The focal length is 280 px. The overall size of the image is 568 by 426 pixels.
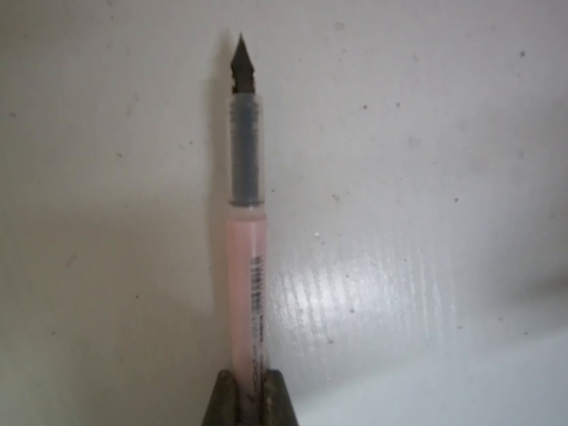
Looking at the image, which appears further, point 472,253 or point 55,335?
point 472,253

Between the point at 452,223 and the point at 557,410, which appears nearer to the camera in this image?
the point at 452,223

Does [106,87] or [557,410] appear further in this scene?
[557,410]

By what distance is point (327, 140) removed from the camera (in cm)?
8.9

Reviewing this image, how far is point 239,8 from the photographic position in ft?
0.26

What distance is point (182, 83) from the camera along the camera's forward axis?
0.08 metres

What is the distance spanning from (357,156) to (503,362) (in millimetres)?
100

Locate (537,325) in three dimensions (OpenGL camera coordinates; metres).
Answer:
(0.098, -0.042, -0.122)

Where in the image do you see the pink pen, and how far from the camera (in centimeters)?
[246, 281], 8.5 centimeters

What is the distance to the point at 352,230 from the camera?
9.6cm

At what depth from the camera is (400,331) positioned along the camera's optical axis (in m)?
0.11

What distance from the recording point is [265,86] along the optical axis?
0.272 ft

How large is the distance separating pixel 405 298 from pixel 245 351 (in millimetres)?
59

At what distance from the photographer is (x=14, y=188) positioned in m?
0.07

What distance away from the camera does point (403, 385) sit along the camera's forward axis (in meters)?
0.11

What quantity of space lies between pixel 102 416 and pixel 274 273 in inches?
2.87

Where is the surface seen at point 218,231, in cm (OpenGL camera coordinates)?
(-2.1, -0.5, -8.6)

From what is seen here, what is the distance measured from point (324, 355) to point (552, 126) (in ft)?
0.35
